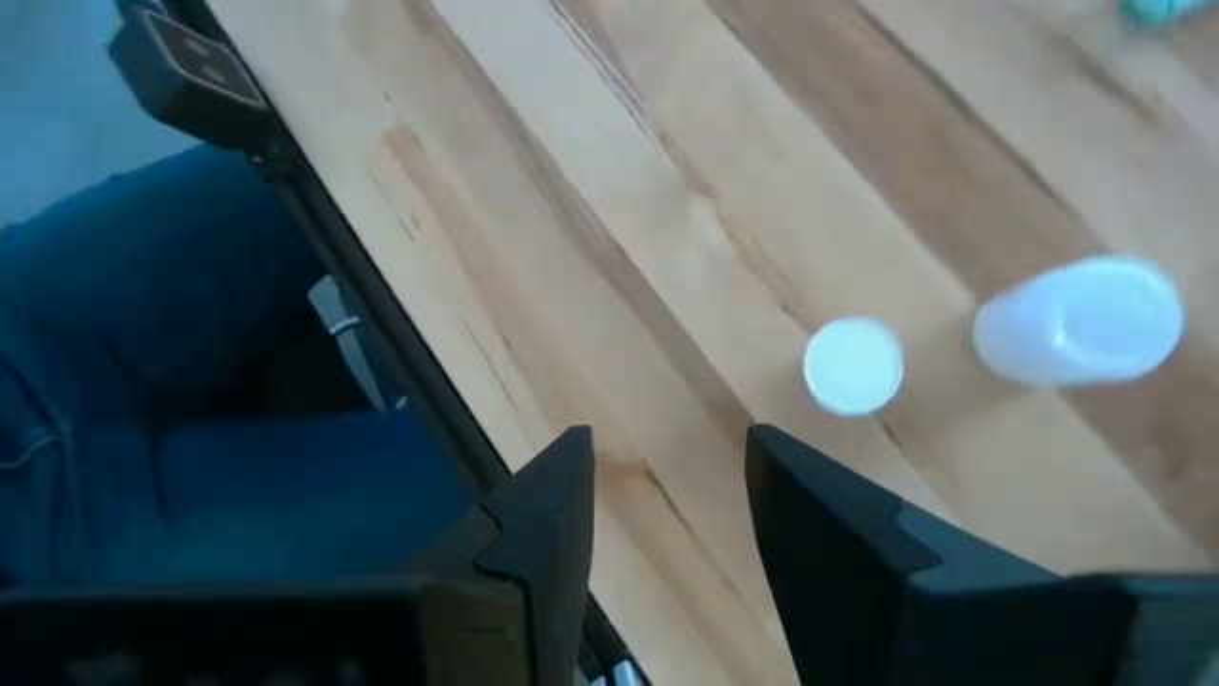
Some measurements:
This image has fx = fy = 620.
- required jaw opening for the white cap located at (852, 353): 2.6 centimeters
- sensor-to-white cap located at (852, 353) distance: 17.1 centimeters
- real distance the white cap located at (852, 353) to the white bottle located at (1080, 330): 5.6 centimeters
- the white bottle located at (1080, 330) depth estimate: 15.6 centimeters
